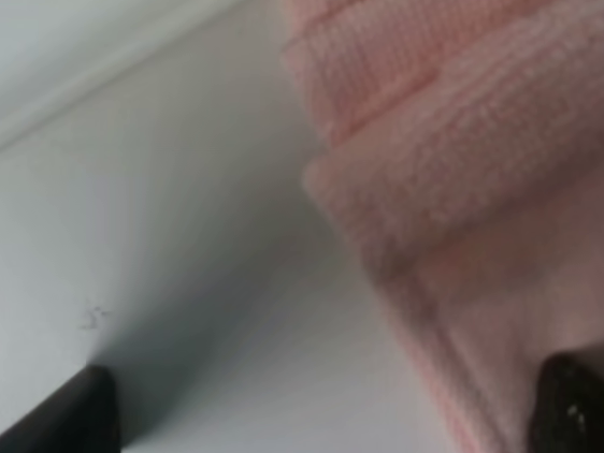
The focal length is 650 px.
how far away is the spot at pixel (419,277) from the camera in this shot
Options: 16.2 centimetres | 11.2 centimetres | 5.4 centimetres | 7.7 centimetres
11.2 centimetres
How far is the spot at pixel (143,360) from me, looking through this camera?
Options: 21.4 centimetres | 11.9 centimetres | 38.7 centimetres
11.9 centimetres
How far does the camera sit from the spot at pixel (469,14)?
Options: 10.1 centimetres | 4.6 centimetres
10.1 centimetres
